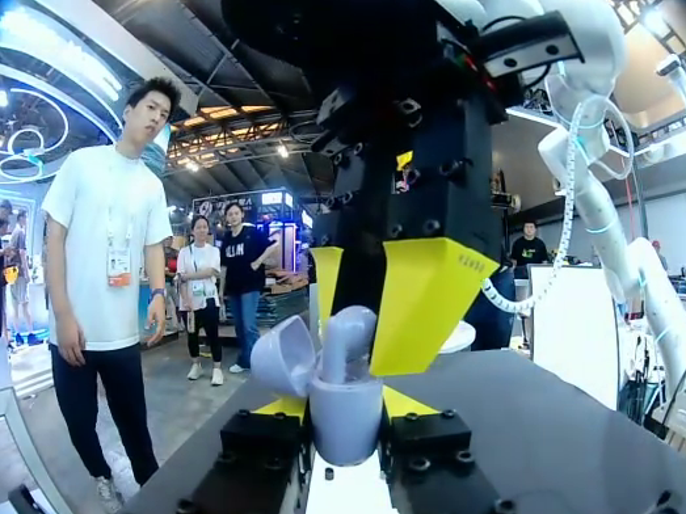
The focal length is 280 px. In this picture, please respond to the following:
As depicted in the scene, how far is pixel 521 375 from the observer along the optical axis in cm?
46.9

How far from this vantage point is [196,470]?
212 millimetres

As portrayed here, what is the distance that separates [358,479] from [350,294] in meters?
0.250

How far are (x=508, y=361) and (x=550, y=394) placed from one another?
0.210 metres

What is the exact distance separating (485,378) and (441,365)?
0.126 metres

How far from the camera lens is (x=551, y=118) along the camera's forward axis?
9.152 feet

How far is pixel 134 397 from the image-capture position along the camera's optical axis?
1.885 ft

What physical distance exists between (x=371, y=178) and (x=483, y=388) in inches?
19.90

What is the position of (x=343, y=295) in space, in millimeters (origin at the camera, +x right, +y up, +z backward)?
(0, -14, -102)

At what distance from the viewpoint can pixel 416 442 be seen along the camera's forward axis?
61mm

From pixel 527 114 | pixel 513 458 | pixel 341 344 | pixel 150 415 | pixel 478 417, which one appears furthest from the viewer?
pixel 527 114

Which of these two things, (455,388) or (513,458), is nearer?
(513,458)

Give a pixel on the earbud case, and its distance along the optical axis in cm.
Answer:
(345, 403), 7.1 cm

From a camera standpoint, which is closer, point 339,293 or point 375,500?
point 339,293

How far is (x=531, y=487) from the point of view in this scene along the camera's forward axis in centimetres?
15.8

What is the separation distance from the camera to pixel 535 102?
279.9cm

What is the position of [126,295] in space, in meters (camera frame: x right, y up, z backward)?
(-0.587, -0.088, -0.575)

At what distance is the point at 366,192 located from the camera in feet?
0.342
